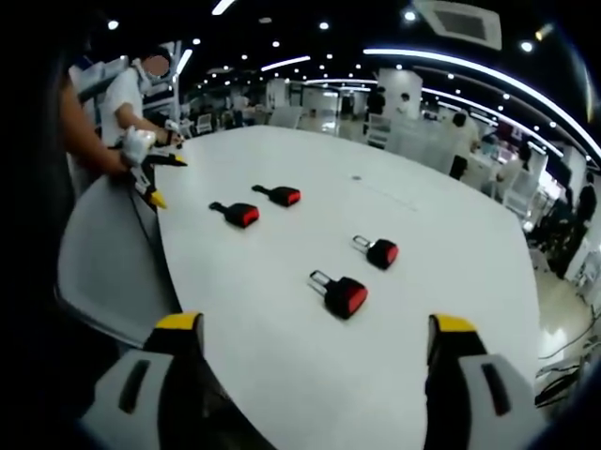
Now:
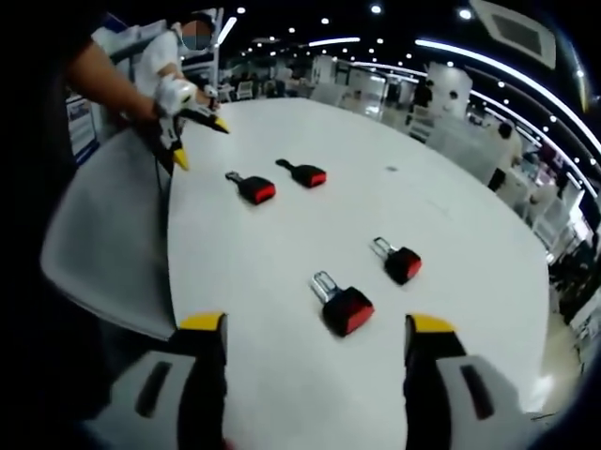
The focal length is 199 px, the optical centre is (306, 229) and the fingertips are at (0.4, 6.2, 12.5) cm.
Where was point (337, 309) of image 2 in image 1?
[337, 298]
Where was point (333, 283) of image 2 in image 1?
[328, 278]
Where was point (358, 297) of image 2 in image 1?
[351, 284]
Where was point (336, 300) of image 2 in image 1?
[334, 290]
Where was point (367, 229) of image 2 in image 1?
[344, 230]
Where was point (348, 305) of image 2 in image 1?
[345, 292]
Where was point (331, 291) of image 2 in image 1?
[327, 284]
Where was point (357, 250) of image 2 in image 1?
[339, 248]
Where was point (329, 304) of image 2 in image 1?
[328, 295]
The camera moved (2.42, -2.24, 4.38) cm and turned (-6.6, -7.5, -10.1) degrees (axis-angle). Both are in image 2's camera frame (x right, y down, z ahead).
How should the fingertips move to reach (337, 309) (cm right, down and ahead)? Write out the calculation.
In image 1: (337, 298)
Lens distortion: too large to triangulate
Depth ≈ 20.5 cm
Right of the camera ≈ 3.4 cm
Down from the camera ≈ 8.9 cm
Offset = (right, down, depth) - fingertips = (3.4, 8.9, 20.5) - (0.4, 6.2, 12.5) = (3.0, 2.7, 8.0) cm
If I closed now, would that point be between the fingertips? no
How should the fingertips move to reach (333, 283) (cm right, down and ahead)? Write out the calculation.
In image 1: (328, 278)
Lens distortion: small
Without the rotation = (328, 278) rotated by (6.6, 7.5, 10.1) degrees = (347, 260)
Disparity in y = 260 - 283 = -23 px
Pixels from centre = 260 - 229 = 31 px
Depth = (focal length · move down - pixels from centre · move ahead) / disparity = (199 · (-2.24) - 31 · 4.38) / (-23) = (-445.76 - 135.78) / (-23) = -581.54 / (-23) = 25.3 cm
Right of the camera ≈ 3.6 cm
Down from the camera ≈ 7.1 cm
Offset = (right, down, depth) - fingertips = (3.6, 7.1, 25.3) - (0.4, 6.2, 12.5) = (3.2, 0.9, 12.8) cm
If I closed now, would that point be between the fingertips? no
